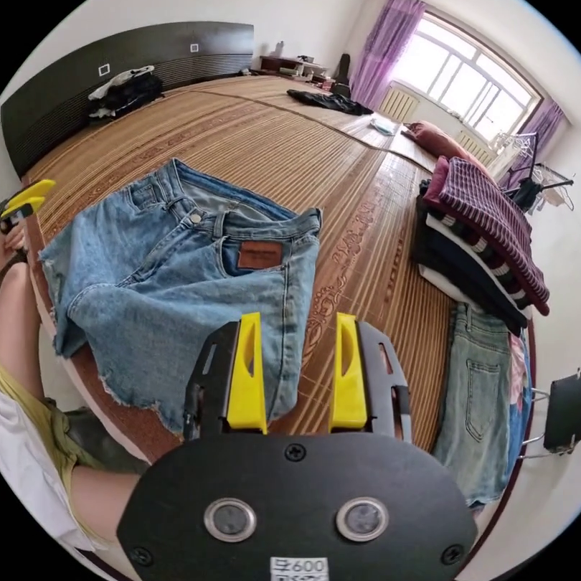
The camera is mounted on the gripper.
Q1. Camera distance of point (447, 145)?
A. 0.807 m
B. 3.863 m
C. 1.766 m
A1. A.

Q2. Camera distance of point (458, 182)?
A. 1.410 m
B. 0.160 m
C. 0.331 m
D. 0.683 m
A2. C.

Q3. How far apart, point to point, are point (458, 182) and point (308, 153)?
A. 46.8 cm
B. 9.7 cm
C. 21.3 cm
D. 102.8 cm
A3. A.

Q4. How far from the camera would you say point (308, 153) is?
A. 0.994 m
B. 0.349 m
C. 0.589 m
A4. C.

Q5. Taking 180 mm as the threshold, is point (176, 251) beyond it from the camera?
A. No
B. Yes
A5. B.

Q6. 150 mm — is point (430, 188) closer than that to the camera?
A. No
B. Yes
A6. A.

